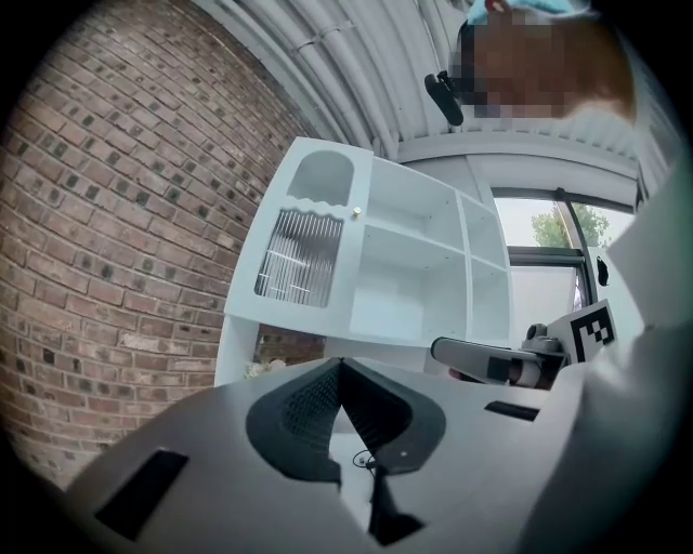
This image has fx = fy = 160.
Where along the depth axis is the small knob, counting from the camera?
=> Estimated at 42.6 cm.
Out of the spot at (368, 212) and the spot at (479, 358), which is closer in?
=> The spot at (479, 358) is in front.
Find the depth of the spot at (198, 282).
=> I'd estimate 44.8 cm.
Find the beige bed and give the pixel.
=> This photo doesn't show any beige bed.
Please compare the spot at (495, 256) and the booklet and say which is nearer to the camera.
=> I'd need a view that shows the booklet, and this one doesn't.
